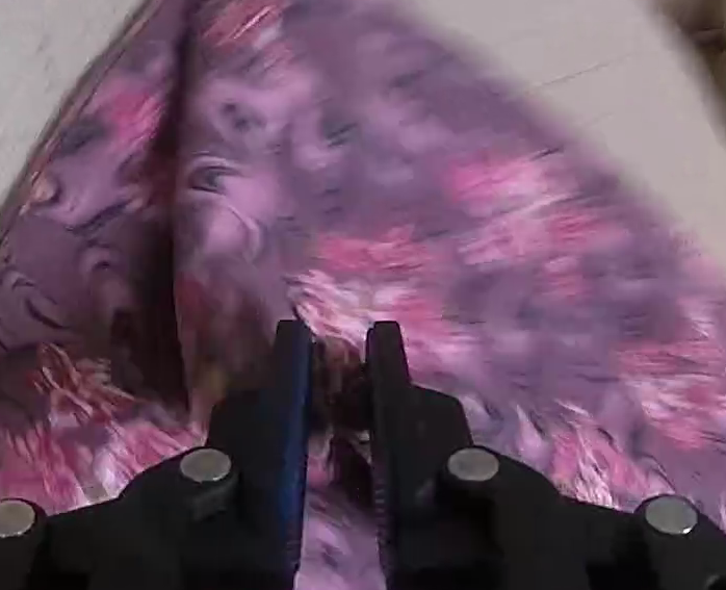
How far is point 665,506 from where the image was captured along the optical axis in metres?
0.07

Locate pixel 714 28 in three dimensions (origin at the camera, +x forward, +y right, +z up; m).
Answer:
(0.612, 0.411, 0.286)

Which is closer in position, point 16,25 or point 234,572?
point 234,572

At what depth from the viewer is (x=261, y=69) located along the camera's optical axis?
0.19 meters

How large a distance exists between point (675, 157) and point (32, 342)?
49.9 centimetres

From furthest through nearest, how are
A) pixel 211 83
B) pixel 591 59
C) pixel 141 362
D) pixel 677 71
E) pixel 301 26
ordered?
pixel 677 71 → pixel 591 59 → pixel 301 26 → pixel 211 83 → pixel 141 362

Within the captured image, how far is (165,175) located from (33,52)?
0.203 ft

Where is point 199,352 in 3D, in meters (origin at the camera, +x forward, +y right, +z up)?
(0.146, -0.038, -0.014)

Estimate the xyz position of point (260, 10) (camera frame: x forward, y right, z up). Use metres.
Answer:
(0.202, -0.035, 0.096)

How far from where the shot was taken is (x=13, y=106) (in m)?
0.17

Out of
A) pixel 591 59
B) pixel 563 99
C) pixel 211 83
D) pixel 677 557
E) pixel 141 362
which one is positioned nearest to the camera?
pixel 677 557

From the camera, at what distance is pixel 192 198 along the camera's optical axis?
6.32 inches

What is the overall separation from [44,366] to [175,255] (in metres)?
0.04

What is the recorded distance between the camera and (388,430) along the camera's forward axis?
0.310 feet

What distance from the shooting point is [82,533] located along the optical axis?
7.3 centimetres

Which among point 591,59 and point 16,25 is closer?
point 16,25

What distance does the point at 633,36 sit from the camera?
526mm

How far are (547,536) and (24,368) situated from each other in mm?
124

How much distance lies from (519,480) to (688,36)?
0.74 meters

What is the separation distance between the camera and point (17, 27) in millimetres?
170

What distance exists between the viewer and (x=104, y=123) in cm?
17.1

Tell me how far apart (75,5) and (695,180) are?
500mm

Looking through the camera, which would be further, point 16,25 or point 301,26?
point 301,26
